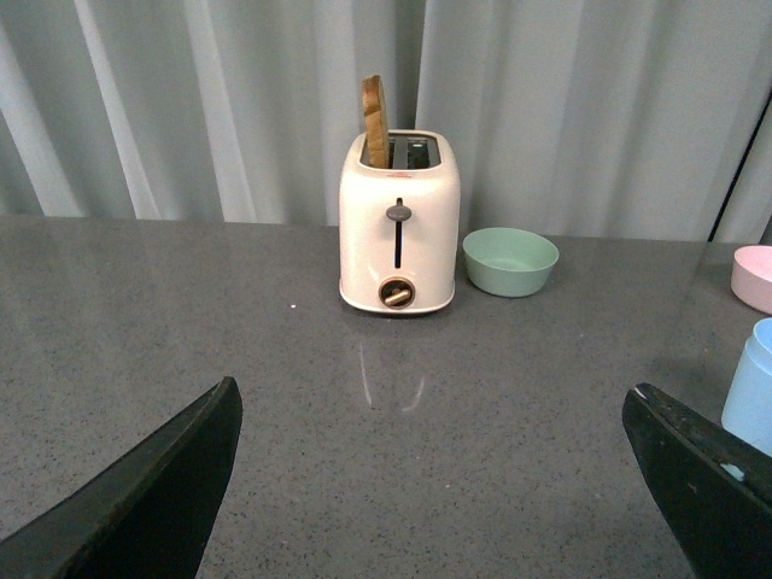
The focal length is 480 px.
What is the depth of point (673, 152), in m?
0.679
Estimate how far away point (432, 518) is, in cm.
34.2
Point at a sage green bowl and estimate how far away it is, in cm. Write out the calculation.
Pixel: (508, 274)
Edge pixels: (466, 262), (555, 262)
Span in the image = 555 - 466 = 89 px
Actual span ≈ 11.4 cm
Distance = focal length × actual span / span in the image = 480 × 11.4 / 89 = 61.5 cm
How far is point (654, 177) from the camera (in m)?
0.703
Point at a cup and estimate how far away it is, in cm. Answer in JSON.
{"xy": [746, 416], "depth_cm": 39.0}
